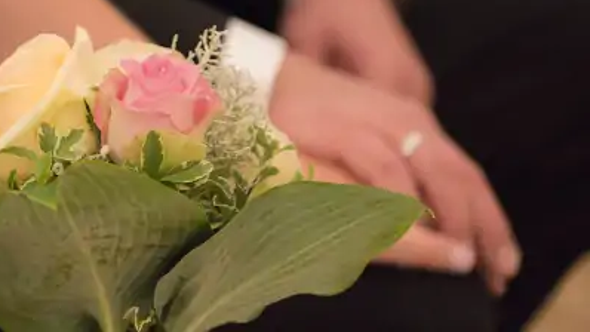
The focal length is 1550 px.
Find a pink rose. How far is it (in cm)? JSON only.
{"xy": [153, 101], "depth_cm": 63.1}
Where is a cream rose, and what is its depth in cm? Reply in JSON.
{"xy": [36, 101], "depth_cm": 63.7}
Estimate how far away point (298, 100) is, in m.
0.902
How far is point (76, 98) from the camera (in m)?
0.639
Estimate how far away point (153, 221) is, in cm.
63.2
